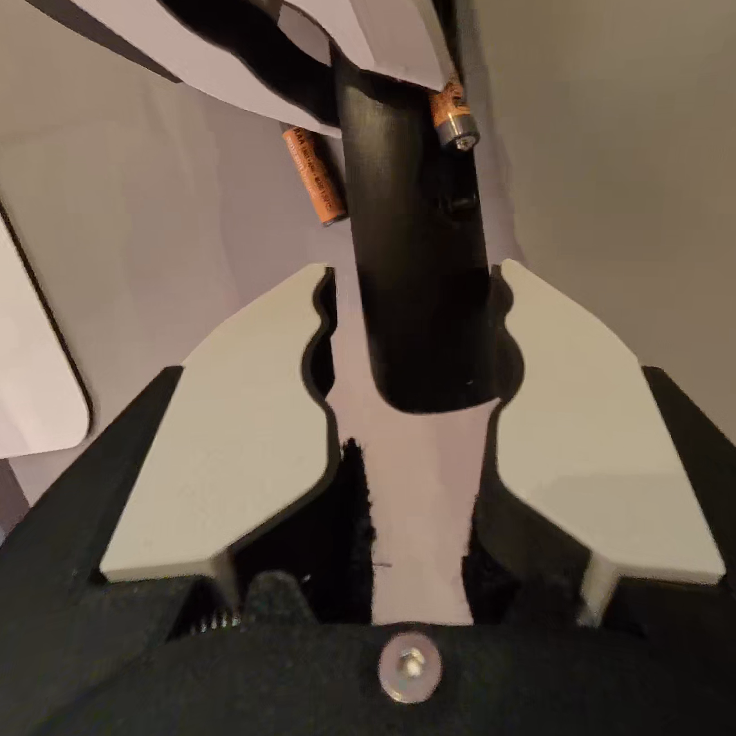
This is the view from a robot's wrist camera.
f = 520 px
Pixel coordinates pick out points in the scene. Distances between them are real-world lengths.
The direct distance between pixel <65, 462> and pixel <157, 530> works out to 31.9 cm.
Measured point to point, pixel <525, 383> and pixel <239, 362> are 5.1 cm apart.
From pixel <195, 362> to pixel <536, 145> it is 13.0 cm.
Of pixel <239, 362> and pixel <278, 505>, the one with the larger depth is pixel <239, 362>.
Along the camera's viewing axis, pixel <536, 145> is 16.1 cm out.
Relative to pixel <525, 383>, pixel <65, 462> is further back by 25.9 cm.
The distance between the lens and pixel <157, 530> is 7.1 cm.
